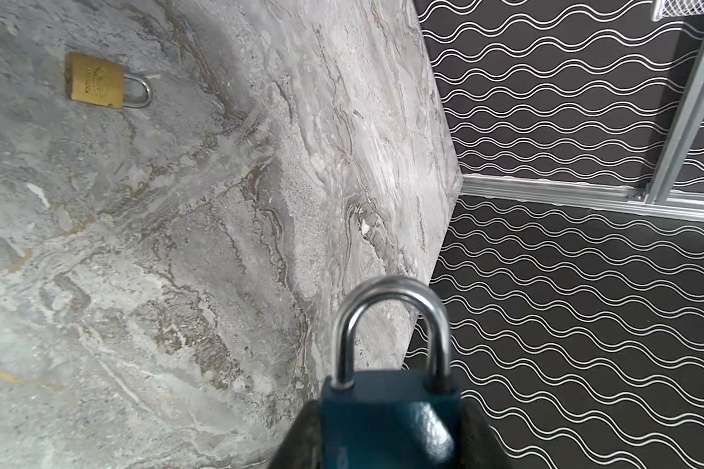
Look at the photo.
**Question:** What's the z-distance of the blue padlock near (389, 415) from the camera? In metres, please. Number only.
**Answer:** 0.080

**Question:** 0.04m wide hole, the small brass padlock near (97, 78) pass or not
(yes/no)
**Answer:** yes

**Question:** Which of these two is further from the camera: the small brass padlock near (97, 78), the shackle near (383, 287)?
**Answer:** small brass padlock

